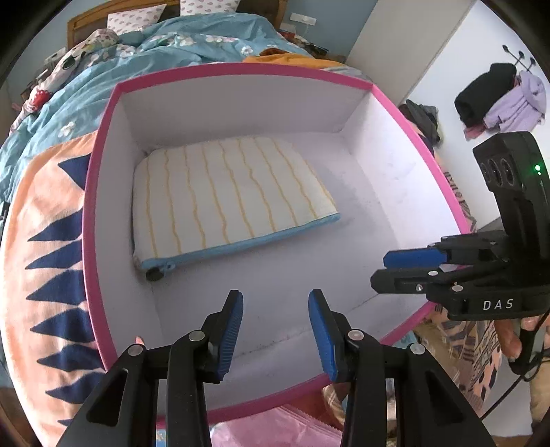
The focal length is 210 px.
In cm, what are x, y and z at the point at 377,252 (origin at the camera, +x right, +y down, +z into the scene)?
(12.1, 1.2, 23.4)

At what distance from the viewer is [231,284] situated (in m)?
0.182

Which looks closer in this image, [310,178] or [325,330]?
[325,330]

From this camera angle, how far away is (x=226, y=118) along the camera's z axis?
0.206 metres

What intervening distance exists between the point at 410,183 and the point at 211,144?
23.4 centimetres

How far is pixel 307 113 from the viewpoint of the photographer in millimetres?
239

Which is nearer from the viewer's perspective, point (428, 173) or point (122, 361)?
point (122, 361)

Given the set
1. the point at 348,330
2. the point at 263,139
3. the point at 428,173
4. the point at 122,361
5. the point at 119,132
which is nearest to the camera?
the point at 122,361

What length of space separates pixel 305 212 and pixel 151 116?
0.188 meters

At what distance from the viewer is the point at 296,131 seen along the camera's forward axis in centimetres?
26.6

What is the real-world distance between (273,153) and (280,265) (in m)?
0.127

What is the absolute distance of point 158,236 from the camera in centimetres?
15.2

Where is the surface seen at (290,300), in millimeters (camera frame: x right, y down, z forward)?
(13, 52, 189)

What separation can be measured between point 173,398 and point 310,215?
181 millimetres

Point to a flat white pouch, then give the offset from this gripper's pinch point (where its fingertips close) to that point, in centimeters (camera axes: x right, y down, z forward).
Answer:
(226, 199), offset (-4.5, -7.4, 5.7)

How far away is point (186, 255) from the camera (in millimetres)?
157

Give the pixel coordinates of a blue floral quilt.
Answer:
(154,51)

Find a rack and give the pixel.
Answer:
(520, 55)

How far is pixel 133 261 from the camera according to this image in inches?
5.47

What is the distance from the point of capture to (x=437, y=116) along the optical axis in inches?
39.82
